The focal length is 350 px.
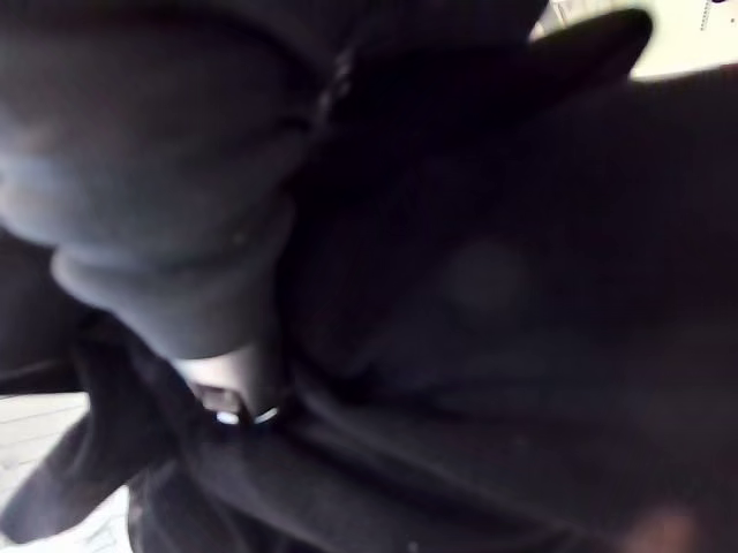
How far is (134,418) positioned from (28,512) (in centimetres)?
5.0

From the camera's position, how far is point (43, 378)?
15.6cm

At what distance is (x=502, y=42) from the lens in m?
0.09

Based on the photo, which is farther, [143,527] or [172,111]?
[143,527]

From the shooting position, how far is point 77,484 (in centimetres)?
11.7

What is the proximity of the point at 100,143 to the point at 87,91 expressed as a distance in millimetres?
13

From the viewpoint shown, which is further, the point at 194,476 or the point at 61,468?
the point at 194,476

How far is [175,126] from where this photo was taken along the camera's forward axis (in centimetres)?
10.1

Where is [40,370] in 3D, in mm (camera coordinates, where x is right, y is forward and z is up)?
(-144, 156, -37)

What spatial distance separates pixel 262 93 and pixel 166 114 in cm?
3.0

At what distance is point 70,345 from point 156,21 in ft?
0.51

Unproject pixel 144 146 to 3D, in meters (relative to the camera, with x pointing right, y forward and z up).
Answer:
(-0.062, 0.100, 0.041)

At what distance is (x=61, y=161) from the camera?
0.10 metres

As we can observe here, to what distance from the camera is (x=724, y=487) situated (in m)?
0.08

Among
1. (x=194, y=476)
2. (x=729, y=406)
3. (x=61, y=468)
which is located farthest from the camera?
(x=194, y=476)

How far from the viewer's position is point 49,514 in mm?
108

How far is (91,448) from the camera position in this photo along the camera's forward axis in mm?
124

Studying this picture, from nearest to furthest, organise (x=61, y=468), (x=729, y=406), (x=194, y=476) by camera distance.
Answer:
(x=729, y=406)
(x=61, y=468)
(x=194, y=476)

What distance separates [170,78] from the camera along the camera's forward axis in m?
0.10

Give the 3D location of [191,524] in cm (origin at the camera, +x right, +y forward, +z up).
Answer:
(-6.6, 13.7, -9.4)

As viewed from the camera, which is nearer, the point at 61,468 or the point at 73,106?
the point at 73,106

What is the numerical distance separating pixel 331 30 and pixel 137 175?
0.07 metres
